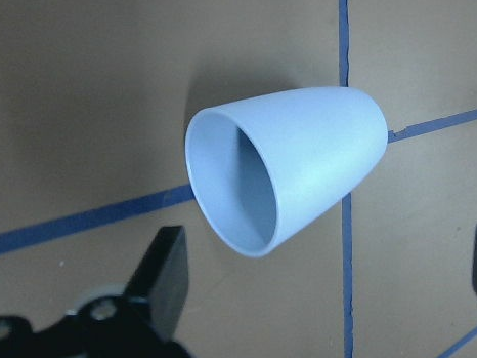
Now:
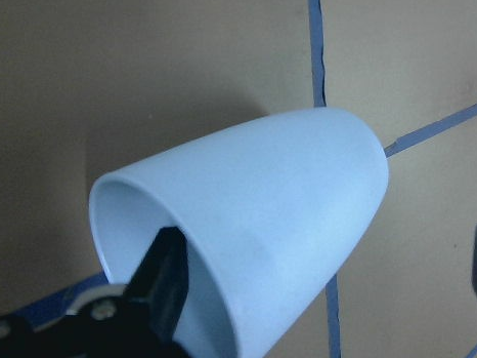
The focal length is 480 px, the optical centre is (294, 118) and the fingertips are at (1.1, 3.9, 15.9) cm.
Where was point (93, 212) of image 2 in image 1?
[189, 136]
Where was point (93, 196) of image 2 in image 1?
[192, 124]
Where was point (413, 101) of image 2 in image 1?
[421, 97]
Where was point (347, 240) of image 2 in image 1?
[350, 171]
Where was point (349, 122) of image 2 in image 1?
[363, 99]
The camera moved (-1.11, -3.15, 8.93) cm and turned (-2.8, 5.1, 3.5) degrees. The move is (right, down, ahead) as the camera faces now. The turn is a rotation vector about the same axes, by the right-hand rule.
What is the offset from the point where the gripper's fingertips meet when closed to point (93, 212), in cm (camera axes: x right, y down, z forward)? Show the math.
Match in image 1: (189, 136)
Lens distortion: small
With the camera's turn undone = (189, 136) rotated by (2.8, -5.1, -3.5) degrees = (144, 121)
Disparity in y = 121 - 212 = -91 px
Pixels from centre = 121 - 118 = 3 px
Depth = (focal length * move down - pixels from centre * move ahead) / disparity = (480 * (-3.15) - 3 * 8.93) / (-91) = (-1512 - 26.79) / (-91) = -1538.79 / (-91) = 16.9 cm
Right of the camera = (x - centre x) * depth / focal length = (93 - 294) * 16.9 / 480 = -7.1 cm
Down from the camera = (y - centre y) * depth / focal length = (212 - 118) * 16.9 / 480 = 3.3 cm
Offset = (right, down, depth) - fingertips = (-7.1, 3.3, 16.9) - (1.1, 3.9, 15.9) = (-8.2, -0.6, 1.0) cm
Between the fingers? no
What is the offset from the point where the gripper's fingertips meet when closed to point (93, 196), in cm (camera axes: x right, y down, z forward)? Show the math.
Match in image 1: (192, 124)
Lens distortion: small
With the camera's turn undone = (192, 124) rotated by (2.8, -5.1, -3.5) degrees = (146, 108)
Disparity in y = 108 - 196 = -88 px
Pixels from centre = 108 - 118 = -10 px
Depth = (focal length * move down - pixels from centre * move ahead) / disparity = (480 * (-3.15) - (-10) * 8.93) / (-88) = (-1512 - (-89.3)) / (-88) = -1422.7 / (-88) = 16.2 cm
Right of the camera = (x - centre x) * depth / focal length = (93 - 294) * 16.2 / 480 = -6.8 cm
Down from the camera = (y - centre y) * depth / focal length = (196 - 118) * 16.2 / 480 = 2.6 cm
Offset = (right, down, depth) - fingertips = (-6.8, 2.6, 16.2) - (1.1, 3.9, 15.9) = (-7.9, -1.3, 0.3) cm
Between the fingers? no
